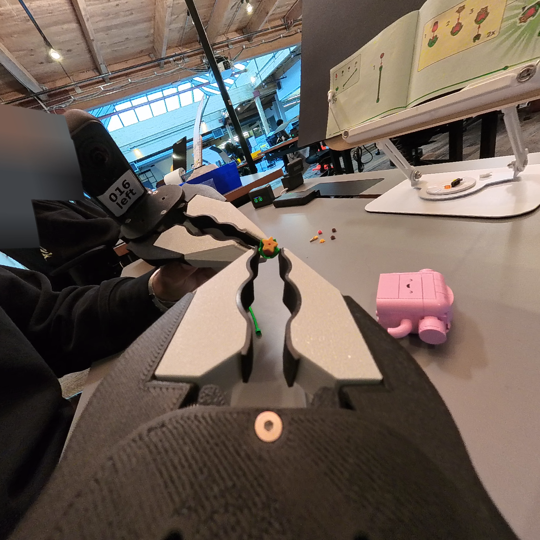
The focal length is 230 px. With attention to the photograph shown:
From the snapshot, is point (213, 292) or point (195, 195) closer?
point (213, 292)

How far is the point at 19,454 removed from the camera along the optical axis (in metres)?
0.207

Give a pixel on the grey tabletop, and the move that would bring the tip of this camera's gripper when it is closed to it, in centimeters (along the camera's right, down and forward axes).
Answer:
(438, 263), offset (18.3, 0.7, 9.3)

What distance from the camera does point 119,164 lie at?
0.649ft

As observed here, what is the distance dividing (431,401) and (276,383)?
15.8 centimetres

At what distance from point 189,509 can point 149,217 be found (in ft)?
0.719

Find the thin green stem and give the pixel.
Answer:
(256,327)

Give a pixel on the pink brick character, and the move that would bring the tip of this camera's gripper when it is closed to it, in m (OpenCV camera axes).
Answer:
(412, 304), offset (0.108, 0.040, 0.020)

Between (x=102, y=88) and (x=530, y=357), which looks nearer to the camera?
(x=530, y=357)

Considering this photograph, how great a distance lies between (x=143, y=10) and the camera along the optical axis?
378.5 cm

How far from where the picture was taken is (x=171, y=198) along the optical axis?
0.218 meters

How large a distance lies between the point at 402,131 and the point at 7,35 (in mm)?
5770

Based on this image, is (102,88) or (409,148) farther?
(102,88)

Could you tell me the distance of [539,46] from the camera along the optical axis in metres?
0.192

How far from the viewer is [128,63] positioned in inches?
191.15

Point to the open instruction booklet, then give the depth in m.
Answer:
[409, 58], 0.275 m

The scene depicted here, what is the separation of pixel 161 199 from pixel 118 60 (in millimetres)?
6857

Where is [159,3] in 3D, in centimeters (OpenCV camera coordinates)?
(-178.6, -430.2, 365.7)

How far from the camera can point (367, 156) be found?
357.6cm

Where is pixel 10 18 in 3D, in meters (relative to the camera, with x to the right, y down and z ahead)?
(-3.426, -3.325, 2.991)

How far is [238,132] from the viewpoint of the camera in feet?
5.263
